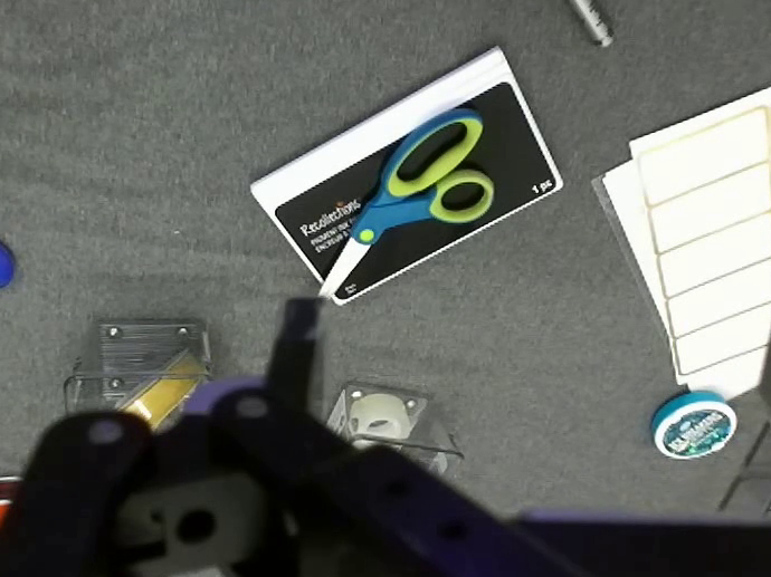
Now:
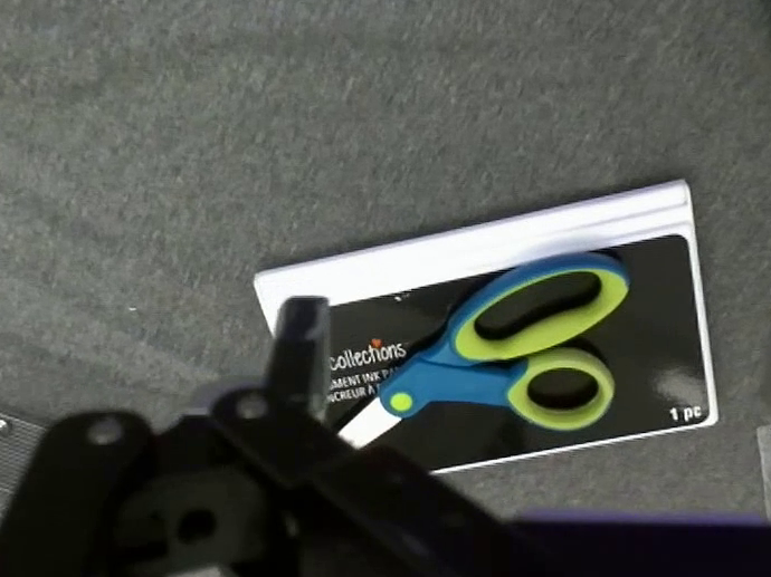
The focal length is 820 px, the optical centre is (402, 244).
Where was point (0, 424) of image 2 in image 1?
[113, 331]
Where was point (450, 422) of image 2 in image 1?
[400, 237]
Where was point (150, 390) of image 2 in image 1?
[203, 279]
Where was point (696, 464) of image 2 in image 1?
[561, 215]
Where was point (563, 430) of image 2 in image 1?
[471, 220]
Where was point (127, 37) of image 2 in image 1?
[122, 64]
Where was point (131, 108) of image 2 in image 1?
[136, 106]
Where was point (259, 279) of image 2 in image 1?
[253, 188]
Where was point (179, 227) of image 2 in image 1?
[191, 171]
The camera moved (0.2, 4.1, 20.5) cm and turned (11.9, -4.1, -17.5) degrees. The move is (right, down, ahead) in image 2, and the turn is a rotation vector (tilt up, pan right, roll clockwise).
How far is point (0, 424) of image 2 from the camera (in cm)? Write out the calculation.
In image 1: (113, 331)
Lens distortion: small
Corrected for the turn = (113, 331) rotated by (-11.9, 4.1, 17.5) degrees = (130, 418)
Parallax in x = 130 - 0 = 130 px
Pixels from centre = 130 - 402 = -272 px
Depth = (focal length × move right - pixels from centre × move ahead) / parallax = (820 × 0.2 - (-272) × 20.5) / 130 = (164 - (-5576)) / 130 = 5740 / 130 = 44.2 cm
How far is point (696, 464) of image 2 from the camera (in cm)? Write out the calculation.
In image 1: (561, 215)
Lens distortion: small
Corrected for the turn = (561, 215) rotated by (-11.9, 4.1, 17.5) degrees = (601, 446)
Parallax in x = 601 - 696 = -95 px
Pixels from centre = 601 - 402 = 199 px
Depth = (focal length × move right - pixels from centre × move ahead) / parallax = (820 × 0.2 - 199 × 20.5) / (-95) = (164 - 4079.5) / (-95) = -3915.5 / (-95) = 41.2 cm
